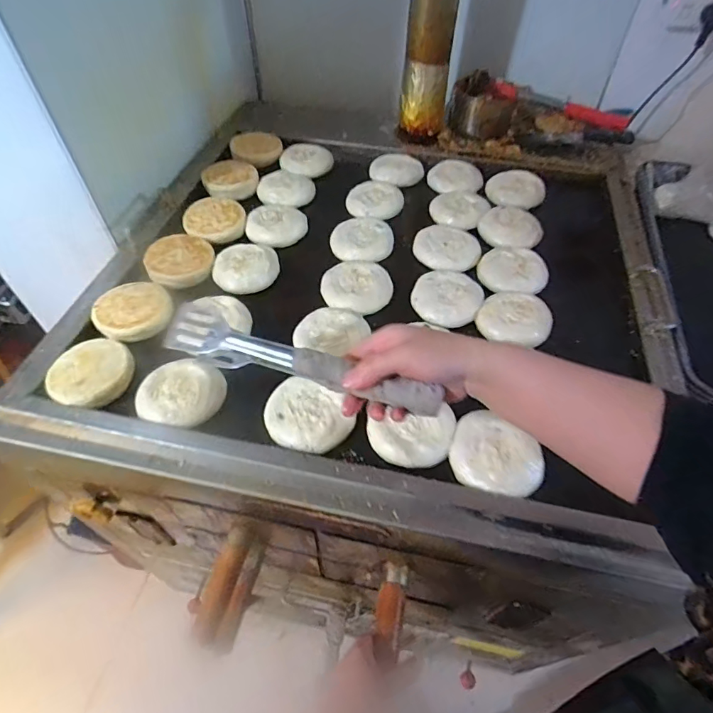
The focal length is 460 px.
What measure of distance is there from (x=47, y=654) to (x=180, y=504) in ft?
4.22

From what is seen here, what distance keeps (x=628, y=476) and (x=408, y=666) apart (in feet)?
3.62

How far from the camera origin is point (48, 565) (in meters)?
1.47

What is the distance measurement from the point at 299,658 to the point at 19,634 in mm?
853

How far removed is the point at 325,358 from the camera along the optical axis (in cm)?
39.6

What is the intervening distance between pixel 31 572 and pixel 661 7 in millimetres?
2197

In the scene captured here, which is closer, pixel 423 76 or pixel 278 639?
pixel 423 76

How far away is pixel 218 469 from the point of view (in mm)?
514

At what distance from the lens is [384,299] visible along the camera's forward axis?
0.68 m

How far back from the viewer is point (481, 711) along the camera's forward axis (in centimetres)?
112.1

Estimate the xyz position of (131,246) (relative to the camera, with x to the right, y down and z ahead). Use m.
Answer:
(-0.357, -0.174, 0.732)

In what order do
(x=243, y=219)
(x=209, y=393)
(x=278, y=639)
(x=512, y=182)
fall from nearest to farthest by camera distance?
(x=209, y=393), (x=243, y=219), (x=512, y=182), (x=278, y=639)

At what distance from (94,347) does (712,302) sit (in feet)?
3.77

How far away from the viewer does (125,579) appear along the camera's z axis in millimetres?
1580

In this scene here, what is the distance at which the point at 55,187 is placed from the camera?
0.83 meters

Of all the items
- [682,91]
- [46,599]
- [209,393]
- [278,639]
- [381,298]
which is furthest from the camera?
[46,599]

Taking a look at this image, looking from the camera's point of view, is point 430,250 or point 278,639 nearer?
point 430,250

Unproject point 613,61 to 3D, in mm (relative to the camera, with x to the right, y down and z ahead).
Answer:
(584, -670, 1045)

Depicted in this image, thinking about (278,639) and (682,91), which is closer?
(682,91)

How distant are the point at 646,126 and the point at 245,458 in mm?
1204

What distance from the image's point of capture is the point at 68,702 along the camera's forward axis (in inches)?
52.44

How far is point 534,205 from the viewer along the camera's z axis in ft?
2.81

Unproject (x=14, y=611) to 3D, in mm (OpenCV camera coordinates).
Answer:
(-1031, 770, 1389)
